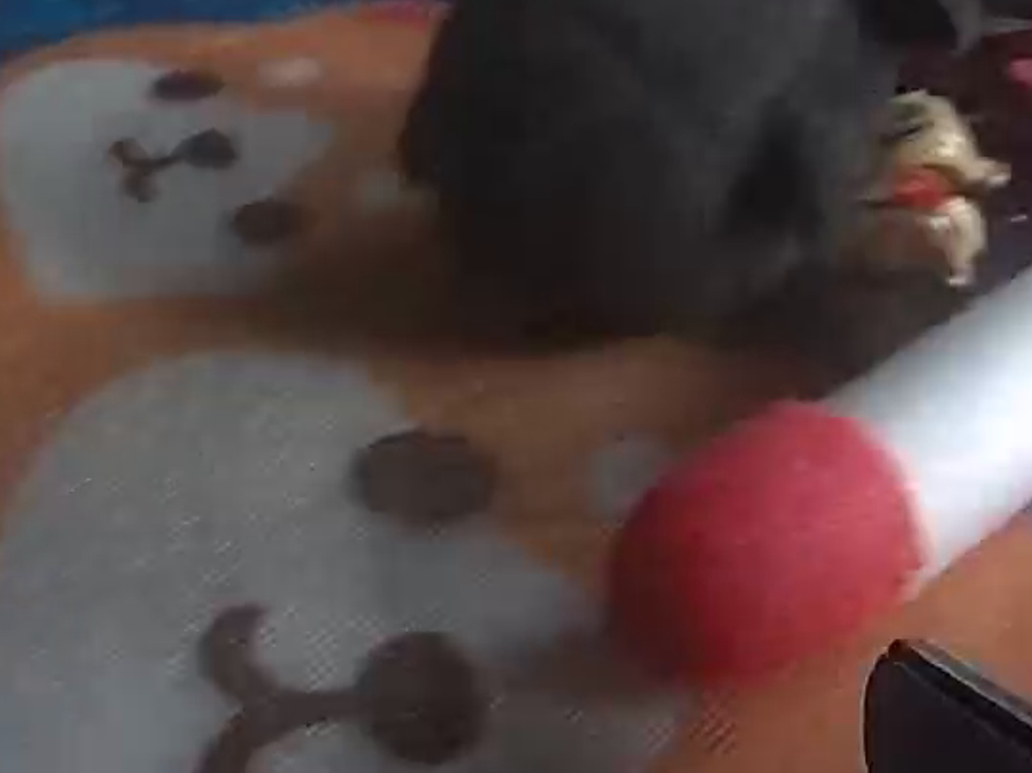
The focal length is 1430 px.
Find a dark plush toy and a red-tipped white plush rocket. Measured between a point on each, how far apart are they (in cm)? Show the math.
Dark plush toy: at (648, 106), depth ≈ 20.4 cm
Red-tipped white plush rocket: at (818, 511), depth ≈ 17.1 cm
Gap in the image plane ≈ 5.7 cm
Depth gap = 20.4 − 17.1 = 3.3 cm
Straight-line distance = √(gap in the image plane² + depth gap²) = √(5.7² + 3.3²) = 6.6 cm
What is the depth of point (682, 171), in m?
0.204
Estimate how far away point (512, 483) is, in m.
0.219
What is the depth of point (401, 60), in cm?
34.1
